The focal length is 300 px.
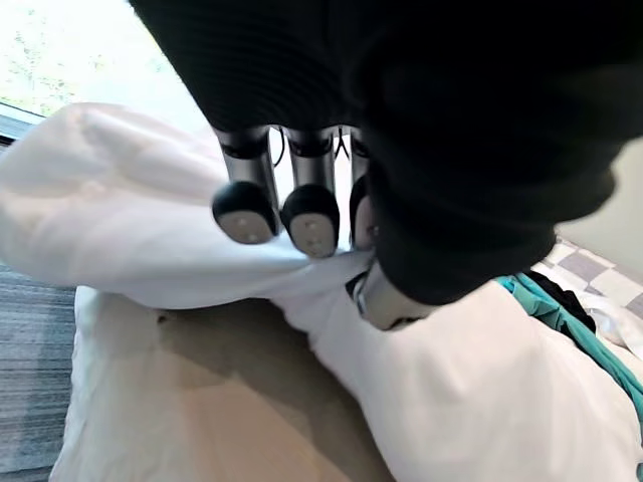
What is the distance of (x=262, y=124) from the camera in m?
0.086

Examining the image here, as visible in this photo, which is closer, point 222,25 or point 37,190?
point 222,25

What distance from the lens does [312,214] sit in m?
0.118

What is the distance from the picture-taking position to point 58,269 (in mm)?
158

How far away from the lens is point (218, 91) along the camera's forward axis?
3.01 inches

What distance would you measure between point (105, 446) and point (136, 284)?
0.253 feet

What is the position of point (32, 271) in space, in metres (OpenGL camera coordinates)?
(-0.159, -0.011, -0.161)

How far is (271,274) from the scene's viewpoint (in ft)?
0.496

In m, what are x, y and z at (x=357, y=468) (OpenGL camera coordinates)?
(0.014, -0.110, -0.154)

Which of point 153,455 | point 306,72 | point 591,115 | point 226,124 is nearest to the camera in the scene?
point 591,115

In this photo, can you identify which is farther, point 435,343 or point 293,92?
point 435,343

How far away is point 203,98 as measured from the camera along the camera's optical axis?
8.0 cm

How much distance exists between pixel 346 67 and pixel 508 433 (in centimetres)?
17.3

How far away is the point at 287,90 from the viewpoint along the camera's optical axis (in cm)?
7.3

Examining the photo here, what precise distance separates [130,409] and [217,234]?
9.7 cm

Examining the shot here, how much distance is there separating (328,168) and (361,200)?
0.062ft

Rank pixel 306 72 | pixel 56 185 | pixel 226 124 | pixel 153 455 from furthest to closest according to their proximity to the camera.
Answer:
pixel 56 185 → pixel 153 455 → pixel 226 124 → pixel 306 72

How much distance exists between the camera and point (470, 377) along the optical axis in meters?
0.150

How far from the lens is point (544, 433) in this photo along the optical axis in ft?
0.498

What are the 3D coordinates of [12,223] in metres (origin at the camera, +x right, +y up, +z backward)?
(-0.167, 0.014, -0.159)

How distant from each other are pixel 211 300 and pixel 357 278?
3.30 inches

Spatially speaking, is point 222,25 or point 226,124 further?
point 226,124

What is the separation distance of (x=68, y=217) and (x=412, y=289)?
7.11 inches
